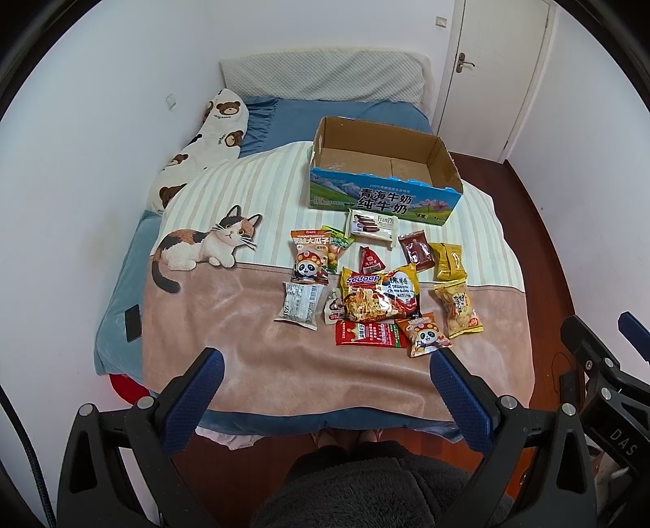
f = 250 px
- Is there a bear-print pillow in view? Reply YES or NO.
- YES.
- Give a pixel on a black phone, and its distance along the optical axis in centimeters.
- [133, 324], 67.8 centimeters
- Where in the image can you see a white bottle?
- I'd need a view that shows the white bottle, and this one doesn't.
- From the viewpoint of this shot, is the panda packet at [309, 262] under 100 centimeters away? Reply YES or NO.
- YES.
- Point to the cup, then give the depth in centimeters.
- I don't see any cup in this image.
